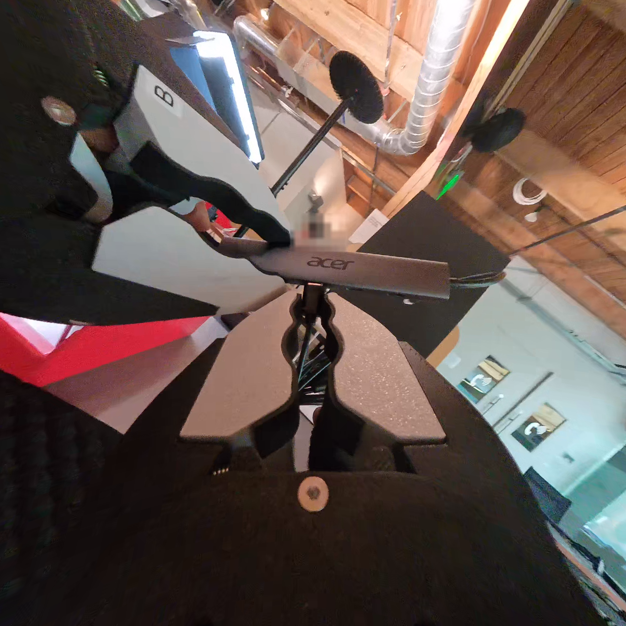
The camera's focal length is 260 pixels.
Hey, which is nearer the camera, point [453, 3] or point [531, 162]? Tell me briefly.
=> Pretty sure it's point [453, 3].
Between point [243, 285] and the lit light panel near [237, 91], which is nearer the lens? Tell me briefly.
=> Point [243, 285] is the nearer one.
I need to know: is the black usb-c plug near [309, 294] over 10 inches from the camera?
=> no
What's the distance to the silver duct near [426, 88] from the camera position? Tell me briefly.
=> I'd estimate 82.5 inches.
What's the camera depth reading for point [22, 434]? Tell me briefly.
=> 7.1 inches from the camera.
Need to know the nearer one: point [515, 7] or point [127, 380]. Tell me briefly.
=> It looks like point [127, 380] is nearer.
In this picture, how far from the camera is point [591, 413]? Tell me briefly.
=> I'd say 164.1 inches.
